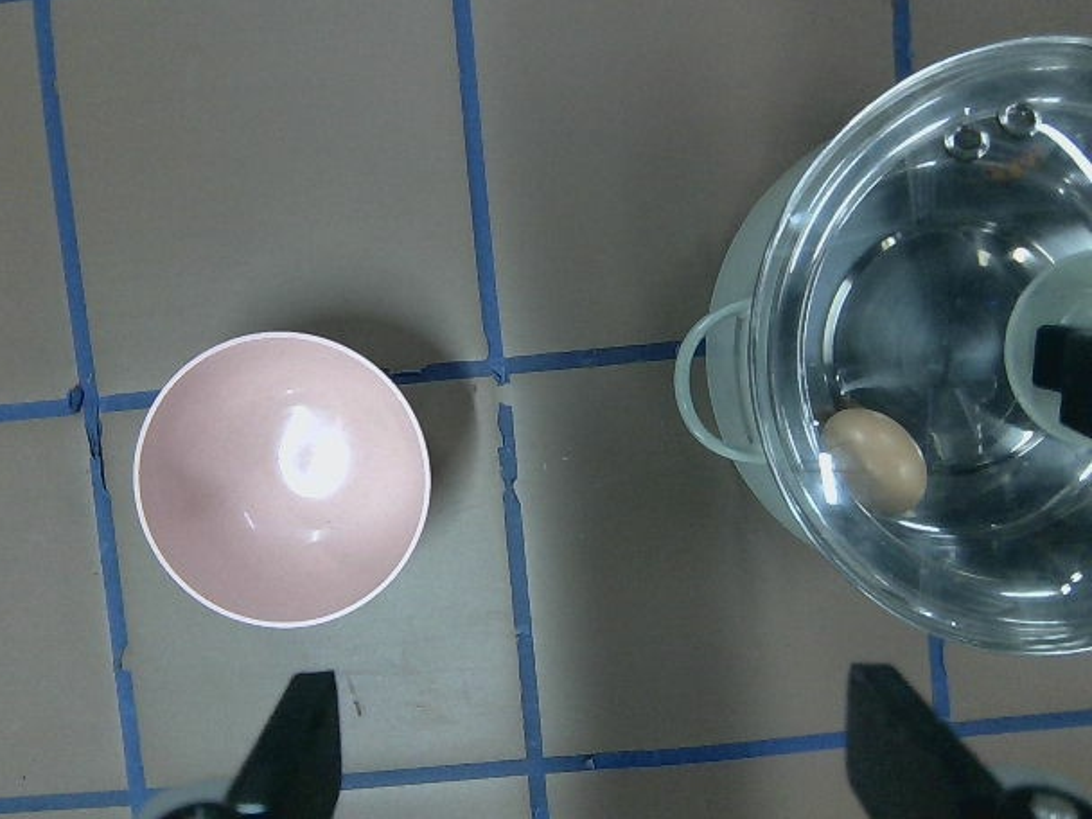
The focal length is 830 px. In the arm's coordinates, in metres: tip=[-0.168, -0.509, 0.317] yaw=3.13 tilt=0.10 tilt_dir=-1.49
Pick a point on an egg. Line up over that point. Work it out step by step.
Egg: pixel (879, 460)
Spot straight below the gripper: (554, 484)
Error right in the picture ≈ 0.152 m
Error up in the picture ≈ 0.020 m
Picture right, in the arm's axes = (cos(yaw), sin(yaw)) = (cos(3.13), sin(3.13)) = (-1.000, 0.012)
Picture up, in the arm's axes = (-sin(yaw), cos(yaw)) = (-0.012, -1.000)
Move = error right * picture right + error up * picture up = 0.152 * (-1.000, 0.012) + 0.020 * (-0.012, -1.000) = (-0.152, -0.018) m
Target = tip + move = (-0.168, -0.509) + (-0.152, -0.018) = (-0.320, -0.527) m
Distance to move = sqrt((-0.152)^2 + (-0.018)^2) = 0.153 m
Lined up already (within 0.02 m)? 0.153 >= 0.02, so no
